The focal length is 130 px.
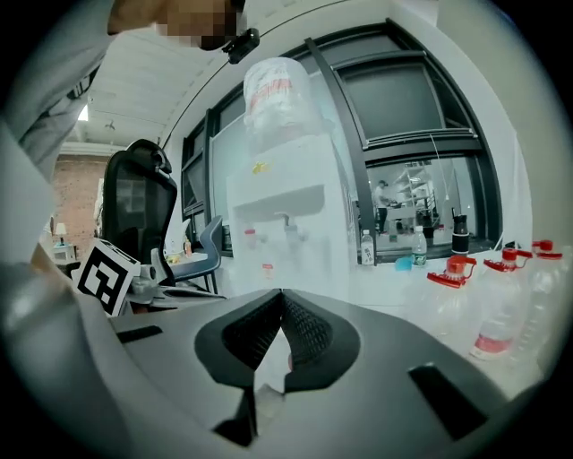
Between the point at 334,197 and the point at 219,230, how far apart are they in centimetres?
95.1

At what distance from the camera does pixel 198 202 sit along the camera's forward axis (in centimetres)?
171.6

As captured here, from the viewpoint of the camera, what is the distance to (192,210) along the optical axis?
72.80 inches

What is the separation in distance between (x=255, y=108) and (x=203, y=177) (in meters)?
1.599

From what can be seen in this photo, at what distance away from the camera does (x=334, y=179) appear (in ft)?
0.688

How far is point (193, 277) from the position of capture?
0.800 m

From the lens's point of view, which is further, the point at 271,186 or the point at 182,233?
the point at 182,233

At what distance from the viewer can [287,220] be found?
0.237 m

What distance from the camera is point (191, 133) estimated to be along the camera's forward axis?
192.7 centimetres

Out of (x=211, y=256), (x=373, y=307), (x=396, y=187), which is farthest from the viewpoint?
(x=211, y=256)

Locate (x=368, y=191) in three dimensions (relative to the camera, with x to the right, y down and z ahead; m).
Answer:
(0.474, -0.197, 0.684)

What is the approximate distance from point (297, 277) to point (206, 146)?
2.073 m

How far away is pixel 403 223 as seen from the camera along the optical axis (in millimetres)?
690

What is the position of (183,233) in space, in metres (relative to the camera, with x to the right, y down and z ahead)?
(-0.989, 0.074, 1.145)

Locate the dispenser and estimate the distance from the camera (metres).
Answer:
[287,232], 0.241 metres

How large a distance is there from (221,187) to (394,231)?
1735 millimetres

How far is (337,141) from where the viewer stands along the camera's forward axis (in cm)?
80.6

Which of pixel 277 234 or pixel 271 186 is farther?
pixel 277 234
